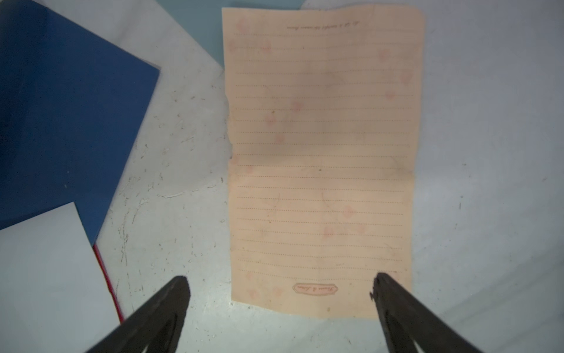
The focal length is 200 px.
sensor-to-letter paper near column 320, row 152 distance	153 mm
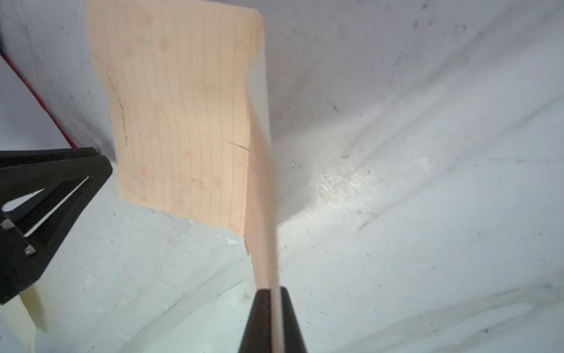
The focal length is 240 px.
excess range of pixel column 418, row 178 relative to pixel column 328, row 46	21 mm
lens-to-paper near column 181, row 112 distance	151 mm
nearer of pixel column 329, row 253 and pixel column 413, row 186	pixel column 413, row 186
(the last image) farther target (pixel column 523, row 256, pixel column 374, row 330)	pixel column 374, row 330
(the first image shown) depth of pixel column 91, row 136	168 mm
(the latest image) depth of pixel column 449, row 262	159 mm
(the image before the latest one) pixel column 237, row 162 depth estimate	159 mm
